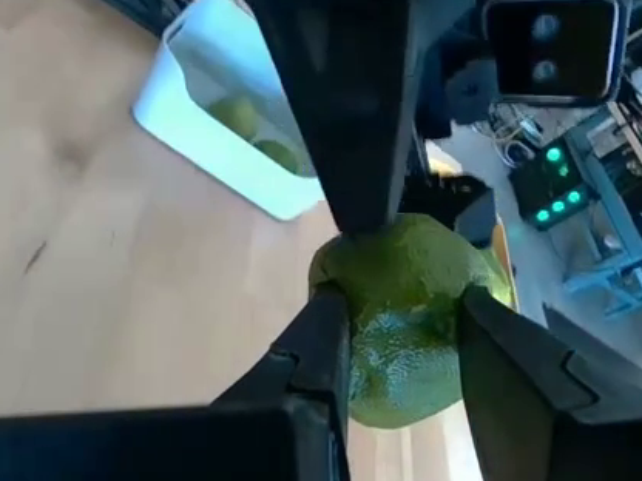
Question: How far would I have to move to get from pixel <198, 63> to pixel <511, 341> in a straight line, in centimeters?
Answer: Roughly 49.8 cm.

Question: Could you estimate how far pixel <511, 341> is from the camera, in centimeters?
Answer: 7.6 cm from the camera.

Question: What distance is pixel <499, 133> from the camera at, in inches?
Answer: Around 163.0 in.

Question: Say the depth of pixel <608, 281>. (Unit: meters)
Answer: Around 3.415 m.

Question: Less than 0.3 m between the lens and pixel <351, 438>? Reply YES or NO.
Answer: NO.

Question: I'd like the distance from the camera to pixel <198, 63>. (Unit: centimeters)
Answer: Around 50.9 cm.

